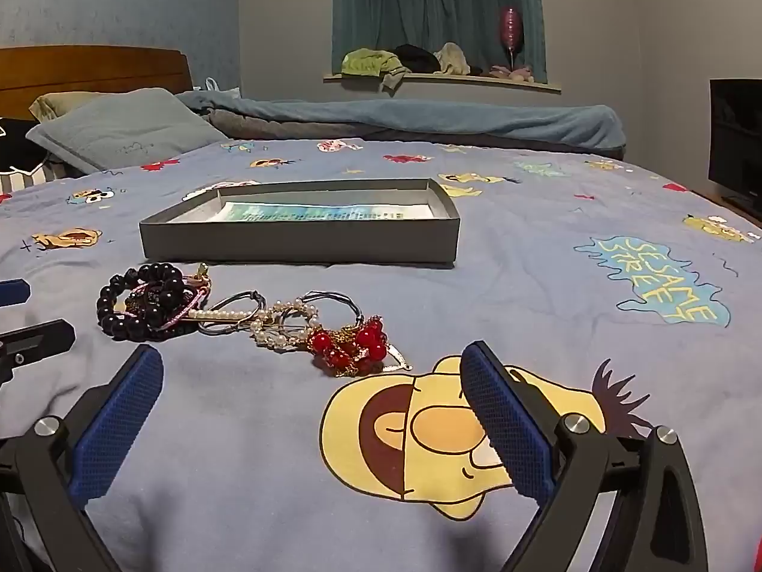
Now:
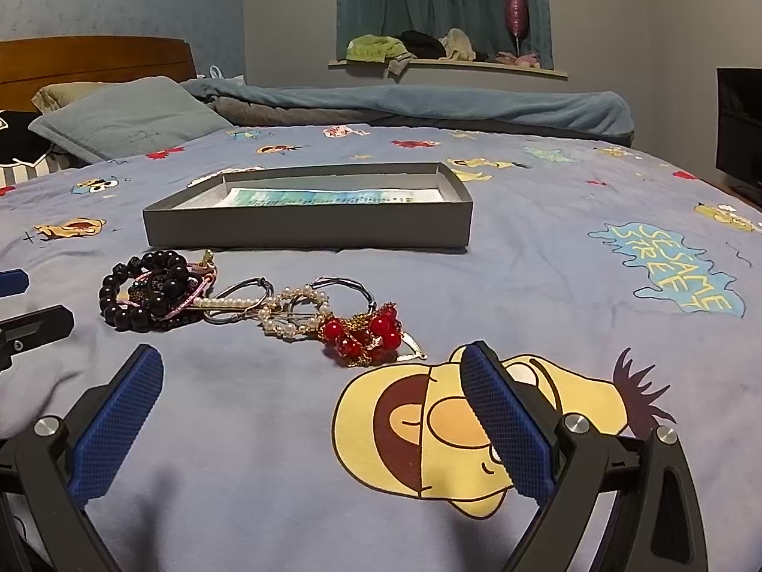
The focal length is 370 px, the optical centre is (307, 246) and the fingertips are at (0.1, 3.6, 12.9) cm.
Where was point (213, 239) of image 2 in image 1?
[207, 252]
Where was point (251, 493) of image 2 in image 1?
[239, 493]
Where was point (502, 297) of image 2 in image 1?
[484, 309]
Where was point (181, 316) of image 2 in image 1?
[176, 327]
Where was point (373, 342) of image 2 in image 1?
[359, 353]
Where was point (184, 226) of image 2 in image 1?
[180, 239]
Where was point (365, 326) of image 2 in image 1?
[352, 338]
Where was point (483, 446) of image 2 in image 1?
[464, 452]
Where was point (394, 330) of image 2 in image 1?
[380, 342]
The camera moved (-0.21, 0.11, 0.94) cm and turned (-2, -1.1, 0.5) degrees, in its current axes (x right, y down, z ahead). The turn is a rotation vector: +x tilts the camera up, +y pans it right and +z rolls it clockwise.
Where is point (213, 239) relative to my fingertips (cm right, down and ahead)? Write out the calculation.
Match in image 1: (207, 252)
Lens distortion: small
Without the rotation = (207, 252) rotated by (2, 1.1, -0.5) degrees = (215, 240)
Disparity in x = 215 - 213 = 2 px, too small to triangulate
Estimated depth ≈ 31.0 cm
Right of the camera ≈ -8.1 cm
Down from the camera ≈ -0.6 cm
From the fingertips = (right, down, depth) - fingertips = (-8.1, -0.6, 31.0) - (0.1, 3.6, 12.9) = (-8.2, -4.2, 18.1) cm
Between the fingers? no
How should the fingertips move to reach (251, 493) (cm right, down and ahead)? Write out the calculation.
Match in image 1: (239, 493)
Lens distortion: too large to triangulate
Estimated depth ≈ 11.4 cm
Right of the camera ≈ -2.1 cm
Down from the camera ≈ 9.2 cm
From the fingertips = (right, down, depth) - fingertips = (-2.1, 9.2, 11.4) - (0.1, 3.6, 12.9) = (-2.2, 5.6, -1.5) cm
Between the fingers? no
